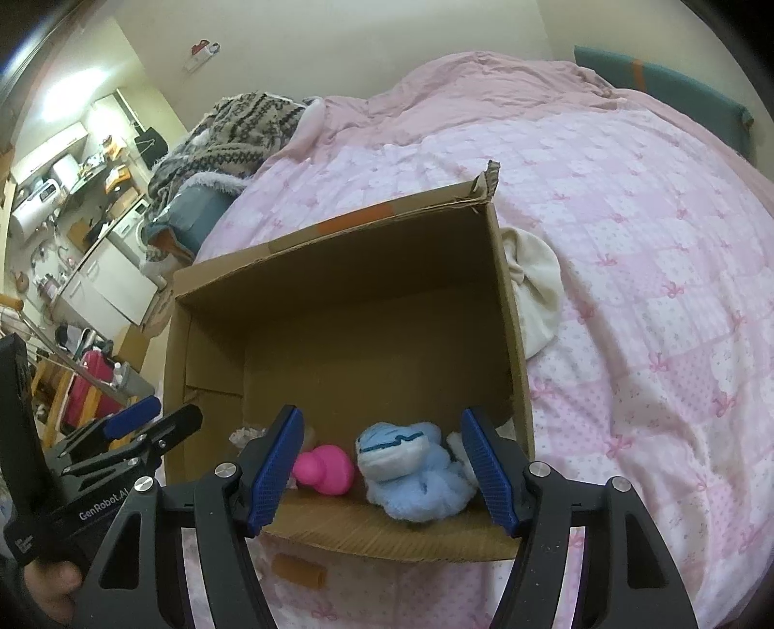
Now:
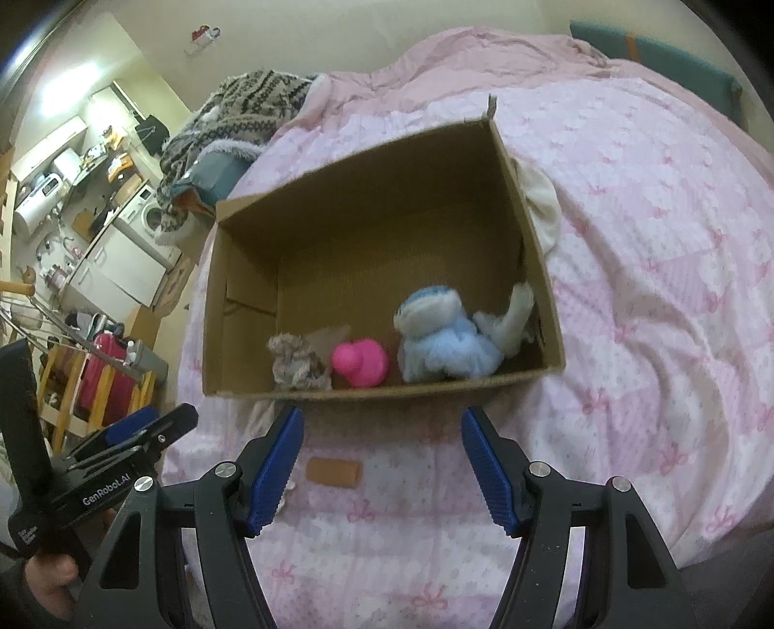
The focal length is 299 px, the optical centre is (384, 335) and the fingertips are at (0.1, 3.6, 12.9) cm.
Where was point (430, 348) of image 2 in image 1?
[390, 500]
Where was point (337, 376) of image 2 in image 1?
[301, 484]
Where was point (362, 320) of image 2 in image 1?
[329, 422]
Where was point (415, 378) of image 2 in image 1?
[378, 507]
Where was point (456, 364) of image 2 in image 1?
[418, 516]
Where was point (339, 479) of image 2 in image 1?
[303, 579]
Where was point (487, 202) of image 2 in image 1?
[478, 289]
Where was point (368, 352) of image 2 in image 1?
[333, 464]
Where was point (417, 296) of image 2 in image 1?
[378, 444]
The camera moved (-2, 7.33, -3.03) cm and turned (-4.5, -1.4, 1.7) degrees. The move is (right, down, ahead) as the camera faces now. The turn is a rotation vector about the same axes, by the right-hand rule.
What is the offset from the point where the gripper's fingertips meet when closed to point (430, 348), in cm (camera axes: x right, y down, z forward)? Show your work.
In image 1: (390, 500)
Lens distortion: too large to triangulate
Depth by eye ≈ 18.9 cm
Right of the camera = (x − centre x) × depth / focal length = (430 − 384) × 18.9 / 299 = 2.9 cm
Down from the camera = (y − centre y) × depth / focal length = (348 − 335) × 18.9 / 299 = 0.8 cm
Offset = (right, down, depth) − fingertips = (2.9, 0.8, 18.9) − (0.1, 3.6, 12.9) = (2.8, -2.8, 6.0) cm
Between the fingers? no
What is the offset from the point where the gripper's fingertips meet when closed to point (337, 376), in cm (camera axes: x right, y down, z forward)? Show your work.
In image 1: (301, 484)
Lens distortion: too large to triangulate
Depth by eye ≈ 28.9 cm
Right of the camera = (x − centre x) × depth / focal length = (337 − 384) × 28.9 / 299 = -4.5 cm
Down from the camera = (y − centre y) × depth / focal length = (376 − 335) × 28.9 / 299 = 4.0 cm
Offset = (right, down, depth) − fingertips = (-4.5, 4.0, 28.9) − (0.1, 3.6, 12.9) = (-4.6, 0.4, 16.0) cm
Between the fingers? no
